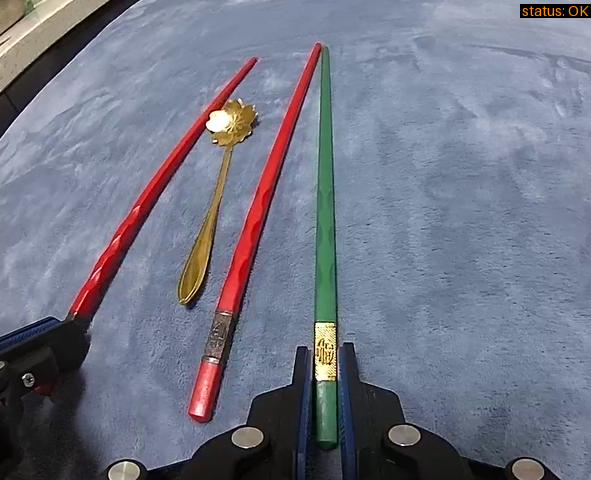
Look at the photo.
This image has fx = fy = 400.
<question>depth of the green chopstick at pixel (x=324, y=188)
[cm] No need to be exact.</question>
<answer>17 cm.</answer>
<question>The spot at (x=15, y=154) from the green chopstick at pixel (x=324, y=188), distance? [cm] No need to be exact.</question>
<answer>30 cm.</answer>
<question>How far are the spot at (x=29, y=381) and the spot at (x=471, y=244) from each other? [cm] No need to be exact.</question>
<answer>17 cm.</answer>
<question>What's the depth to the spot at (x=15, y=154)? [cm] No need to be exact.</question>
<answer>30 cm.</answer>
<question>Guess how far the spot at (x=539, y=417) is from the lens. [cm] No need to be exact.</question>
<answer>10 cm.</answer>
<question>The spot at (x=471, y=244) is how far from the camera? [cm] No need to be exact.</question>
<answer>14 cm.</answer>
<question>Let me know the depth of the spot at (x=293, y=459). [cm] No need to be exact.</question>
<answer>7 cm.</answer>
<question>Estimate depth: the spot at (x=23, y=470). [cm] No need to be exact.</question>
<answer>12 cm.</answer>
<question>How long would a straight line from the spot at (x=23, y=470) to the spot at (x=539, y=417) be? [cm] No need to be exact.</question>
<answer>20 cm.</answer>
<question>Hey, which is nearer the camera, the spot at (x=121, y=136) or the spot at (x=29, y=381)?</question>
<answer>The spot at (x=29, y=381).</answer>
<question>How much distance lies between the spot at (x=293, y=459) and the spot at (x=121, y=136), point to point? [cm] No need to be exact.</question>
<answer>24 cm.</answer>
